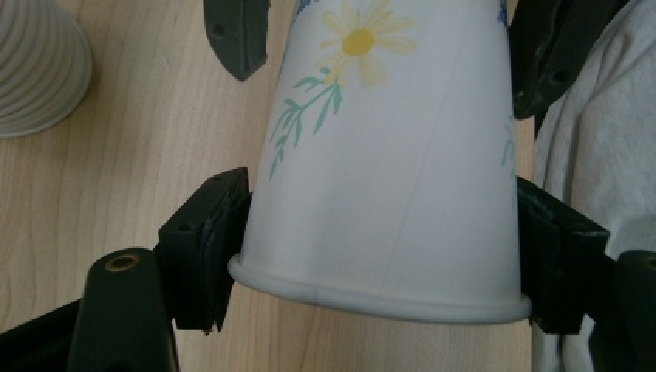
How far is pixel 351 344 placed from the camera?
16.3 cm

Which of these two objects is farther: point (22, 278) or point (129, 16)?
point (129, 16)

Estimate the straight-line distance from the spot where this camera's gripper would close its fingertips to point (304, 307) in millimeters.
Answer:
80

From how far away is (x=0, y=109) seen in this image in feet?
0.451

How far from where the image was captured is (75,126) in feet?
0.532

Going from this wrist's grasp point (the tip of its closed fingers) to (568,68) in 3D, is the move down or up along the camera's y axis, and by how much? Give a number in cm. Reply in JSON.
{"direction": "up", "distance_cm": 2.5}

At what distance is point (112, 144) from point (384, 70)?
155mm

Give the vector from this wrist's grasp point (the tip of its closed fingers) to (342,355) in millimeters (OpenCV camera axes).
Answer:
(-3, 80, 50)

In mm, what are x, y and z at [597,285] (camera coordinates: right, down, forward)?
(50, 19, 62)

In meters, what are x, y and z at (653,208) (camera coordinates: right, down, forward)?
(0.147, 0.010, 0.151)

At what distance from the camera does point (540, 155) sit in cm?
21.0

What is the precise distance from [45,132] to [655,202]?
28.6cm

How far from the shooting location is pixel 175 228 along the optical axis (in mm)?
70

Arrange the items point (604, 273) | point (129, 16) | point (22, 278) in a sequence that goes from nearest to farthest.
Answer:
point (604, 273) < point (22, 278) < point (129, 16)

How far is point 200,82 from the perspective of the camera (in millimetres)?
173

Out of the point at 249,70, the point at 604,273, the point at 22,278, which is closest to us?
the point at 604,273

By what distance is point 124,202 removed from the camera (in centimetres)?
16.0

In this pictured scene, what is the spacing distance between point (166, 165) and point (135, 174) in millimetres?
15

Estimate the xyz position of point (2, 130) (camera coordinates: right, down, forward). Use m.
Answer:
(-0.146, -0.025, 0.149)

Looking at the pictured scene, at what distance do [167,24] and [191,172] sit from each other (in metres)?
0.081

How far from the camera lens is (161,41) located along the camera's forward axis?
0.569 ft

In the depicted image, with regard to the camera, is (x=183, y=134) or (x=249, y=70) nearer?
(x=249, y=70)

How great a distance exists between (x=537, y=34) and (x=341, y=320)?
0.466ft

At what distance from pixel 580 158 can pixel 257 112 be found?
17.5 centimetres

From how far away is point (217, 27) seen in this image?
0.079 m

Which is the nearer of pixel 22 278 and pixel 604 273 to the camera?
pixel 604 273

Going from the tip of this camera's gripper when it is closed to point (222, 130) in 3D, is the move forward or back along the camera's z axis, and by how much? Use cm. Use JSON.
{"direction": "forward", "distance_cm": 5.9}
